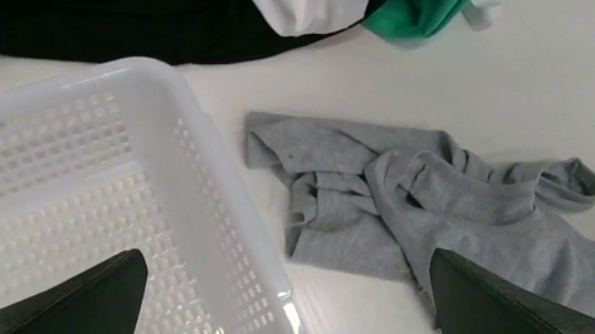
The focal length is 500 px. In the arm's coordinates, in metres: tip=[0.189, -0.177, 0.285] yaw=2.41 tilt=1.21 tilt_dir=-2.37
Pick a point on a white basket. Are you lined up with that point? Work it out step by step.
White basket: at (216, 234)
Where the gripper would land if lowered vertically: (240, 321)
Error right in the picture ≈ -0.021 m
Error up in the picture ≈ 0.062 m
Picture right, in the arm's axes = (cos(yaw), sin(yaw)) = (cos(2.41), sin(2.41)) = (-0.744, 0.668)
Picture up, in the arm's axes = (-sin(yaw), cos(yaw)) = (-0.668, -0.744)
Move = error right · picture right + error up · picture up = -0.021 · (-0.744, 0.668) + 0.062 · (-0.668, -0.744) = (-0.026, -0.060) m
Target = tip + move = (0.189, -0.177) + (-0.026, -0.060) = (0.163, -0.237) m
Length of the move = √((-0.026)² + (-0.060)²) = 0.065 m
Lined up (within 0.02 m)? 0.065 ≥ 0.02, so no
